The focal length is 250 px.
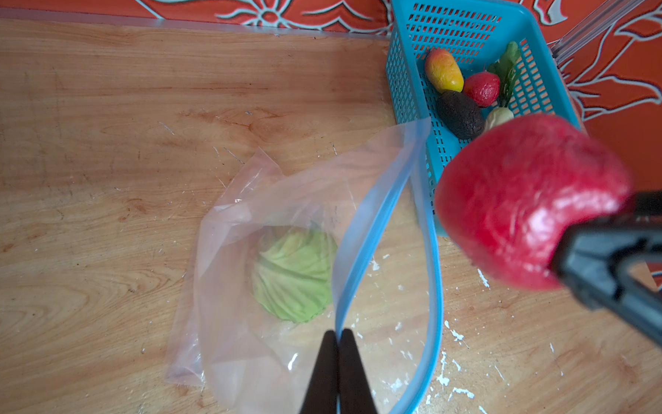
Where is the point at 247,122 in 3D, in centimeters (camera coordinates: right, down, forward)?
(-11.6, -11.1, 35.1)

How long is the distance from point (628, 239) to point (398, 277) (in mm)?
292

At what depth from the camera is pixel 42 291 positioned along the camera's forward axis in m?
0.259

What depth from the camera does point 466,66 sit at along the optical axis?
46.8 cm

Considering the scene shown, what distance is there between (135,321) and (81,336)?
0.151 feet

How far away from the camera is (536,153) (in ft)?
0.253

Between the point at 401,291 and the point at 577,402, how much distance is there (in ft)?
1.003

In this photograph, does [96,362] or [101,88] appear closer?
[96,362]

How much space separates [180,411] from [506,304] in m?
0.435

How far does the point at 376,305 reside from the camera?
331 mm

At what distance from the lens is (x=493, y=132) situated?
9.1 centimetres

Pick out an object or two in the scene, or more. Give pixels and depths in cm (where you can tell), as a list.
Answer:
- zip-top bag (240, 233)
- basket (402, 74)
- zipper (371, 217)
- cabbage (294, 279): 26.7 cm

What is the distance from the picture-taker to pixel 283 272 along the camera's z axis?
0.875 ft

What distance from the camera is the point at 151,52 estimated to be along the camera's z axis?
1.125 feet

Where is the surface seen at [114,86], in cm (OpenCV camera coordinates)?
(-27.7, -14.4, 32.1)

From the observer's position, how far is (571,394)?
36.1 centimetres

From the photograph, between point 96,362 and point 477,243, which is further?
point 96,362

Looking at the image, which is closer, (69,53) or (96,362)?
(96,362)
